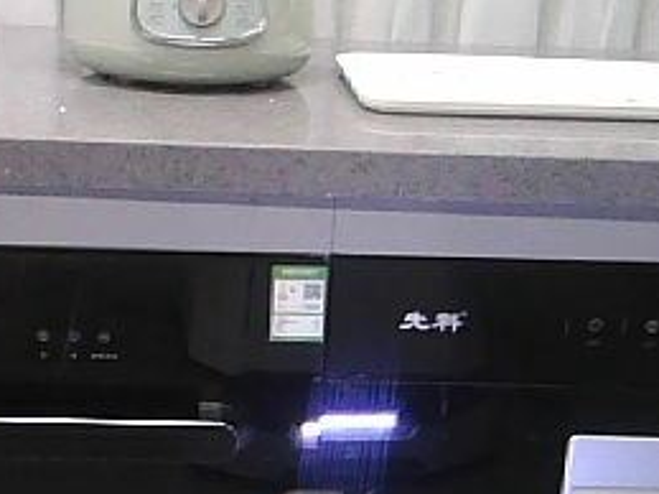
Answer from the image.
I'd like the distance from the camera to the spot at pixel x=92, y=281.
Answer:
About 39.5 in
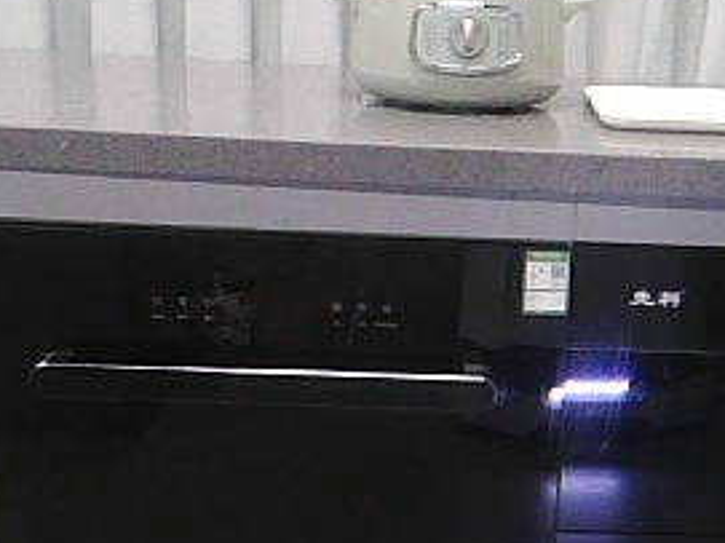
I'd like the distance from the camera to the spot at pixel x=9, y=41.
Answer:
About 75.2 in
